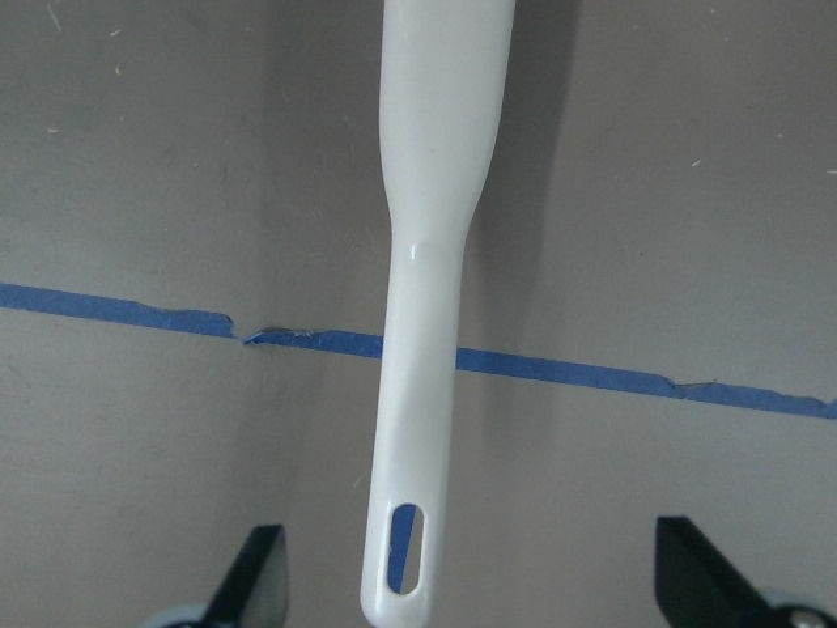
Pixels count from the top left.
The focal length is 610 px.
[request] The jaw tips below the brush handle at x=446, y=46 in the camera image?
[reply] Yes.
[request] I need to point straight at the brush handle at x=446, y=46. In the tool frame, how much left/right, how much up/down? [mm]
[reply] Move the gripper 5mm left and 135mm up.
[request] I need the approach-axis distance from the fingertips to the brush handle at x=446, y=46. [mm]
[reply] Still 35mm.
